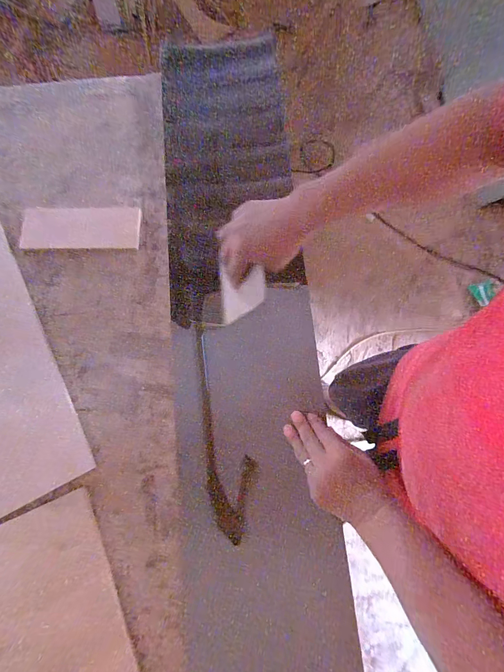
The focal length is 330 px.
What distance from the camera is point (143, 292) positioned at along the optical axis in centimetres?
55.5

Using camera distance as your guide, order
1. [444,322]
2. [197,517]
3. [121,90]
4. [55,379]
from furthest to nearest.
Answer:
[444,322] > [121,90] > [55,379] > [197,517]

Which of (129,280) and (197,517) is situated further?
(129,280)

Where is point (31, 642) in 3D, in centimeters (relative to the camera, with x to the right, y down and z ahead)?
(-28.2, 39.2, 41.9)

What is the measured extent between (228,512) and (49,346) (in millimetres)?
385

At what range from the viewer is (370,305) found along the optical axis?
1.38 metres

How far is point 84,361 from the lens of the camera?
528mm

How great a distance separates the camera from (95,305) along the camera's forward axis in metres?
0.55

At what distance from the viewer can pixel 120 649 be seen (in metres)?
0.42

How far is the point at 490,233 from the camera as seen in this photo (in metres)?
1.27

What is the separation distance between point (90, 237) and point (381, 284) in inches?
46.29

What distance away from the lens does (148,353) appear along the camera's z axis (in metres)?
0.53

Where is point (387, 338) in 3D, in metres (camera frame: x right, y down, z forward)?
(0.554, 0.011, 1.343)

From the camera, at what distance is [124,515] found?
1.555 feet

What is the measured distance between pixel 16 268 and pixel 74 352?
18.2cm

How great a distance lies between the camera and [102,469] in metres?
0.49

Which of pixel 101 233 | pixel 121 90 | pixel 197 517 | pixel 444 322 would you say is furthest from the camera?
pixel 444 322

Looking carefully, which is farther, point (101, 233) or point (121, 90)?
point (121, 90)

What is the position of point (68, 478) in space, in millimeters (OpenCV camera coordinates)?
(-272, 211, 484)

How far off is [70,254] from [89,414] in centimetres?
27.7

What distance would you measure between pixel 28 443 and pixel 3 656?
25.7 centimetres

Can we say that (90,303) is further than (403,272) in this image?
No

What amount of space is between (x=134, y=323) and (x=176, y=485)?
0.26 meters
